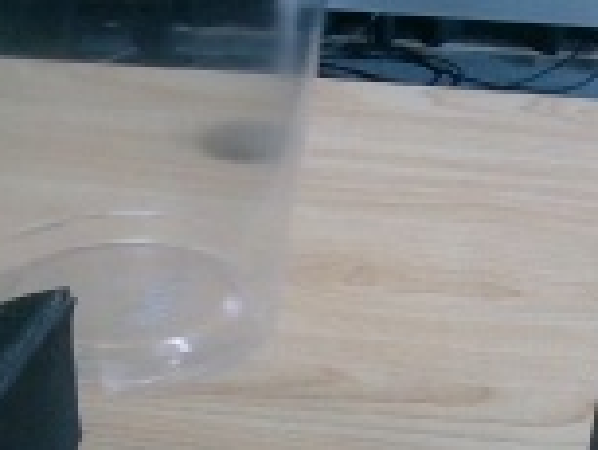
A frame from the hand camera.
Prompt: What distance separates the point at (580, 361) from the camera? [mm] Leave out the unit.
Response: 287

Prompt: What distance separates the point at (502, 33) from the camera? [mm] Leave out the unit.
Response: 2236

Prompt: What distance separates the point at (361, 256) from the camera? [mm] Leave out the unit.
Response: 338

